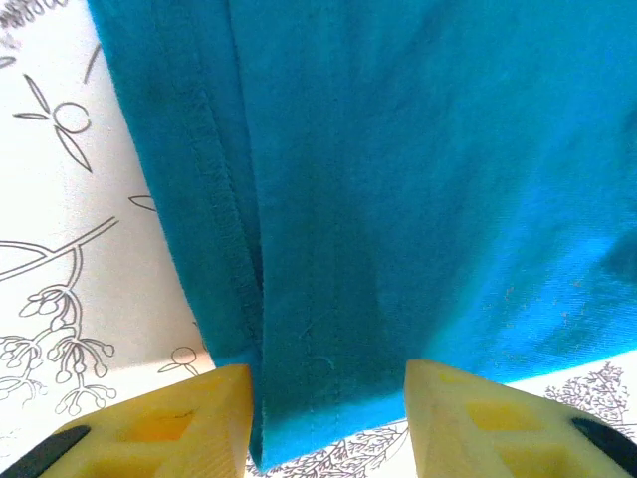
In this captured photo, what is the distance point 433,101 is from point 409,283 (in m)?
0.048

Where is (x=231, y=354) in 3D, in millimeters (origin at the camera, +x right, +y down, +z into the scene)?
(-24, 30, 103)

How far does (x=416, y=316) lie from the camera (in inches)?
4.36

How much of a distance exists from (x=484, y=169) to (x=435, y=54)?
3.2 cm

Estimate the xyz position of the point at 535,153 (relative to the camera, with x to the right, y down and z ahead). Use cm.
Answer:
(5.8, -2.3, 10.5)

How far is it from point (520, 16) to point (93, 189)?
108mm

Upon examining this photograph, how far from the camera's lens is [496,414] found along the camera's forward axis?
72 mm

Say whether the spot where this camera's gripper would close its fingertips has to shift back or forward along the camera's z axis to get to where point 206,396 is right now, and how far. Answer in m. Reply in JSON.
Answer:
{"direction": "back", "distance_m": 0.020}

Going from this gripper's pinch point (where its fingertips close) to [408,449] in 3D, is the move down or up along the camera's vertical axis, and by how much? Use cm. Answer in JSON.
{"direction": "down", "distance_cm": 3.8}

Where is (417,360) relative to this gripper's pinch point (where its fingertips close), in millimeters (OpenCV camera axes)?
(20, -6, -5)

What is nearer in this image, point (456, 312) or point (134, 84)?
point (134, 84)

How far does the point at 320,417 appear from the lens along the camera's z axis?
10.9 centimetres

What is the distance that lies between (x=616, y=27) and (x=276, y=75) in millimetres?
87

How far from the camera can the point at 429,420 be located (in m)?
0.073

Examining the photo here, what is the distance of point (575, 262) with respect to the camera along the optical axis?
119mm

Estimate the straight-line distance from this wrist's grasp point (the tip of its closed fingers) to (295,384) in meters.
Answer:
0.015

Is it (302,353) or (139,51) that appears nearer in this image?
(139,51)

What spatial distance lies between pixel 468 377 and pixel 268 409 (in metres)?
0.054

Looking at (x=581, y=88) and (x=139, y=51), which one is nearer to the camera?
(x=139, y=51)

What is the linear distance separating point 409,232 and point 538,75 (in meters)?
0.052

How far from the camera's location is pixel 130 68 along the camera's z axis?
0.080 meters

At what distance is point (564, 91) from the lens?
101 millimetres

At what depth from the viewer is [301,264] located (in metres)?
0.099

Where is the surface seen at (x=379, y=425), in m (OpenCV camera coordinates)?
(0.018, 0.059, 0.123)

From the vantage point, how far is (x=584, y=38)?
97mm
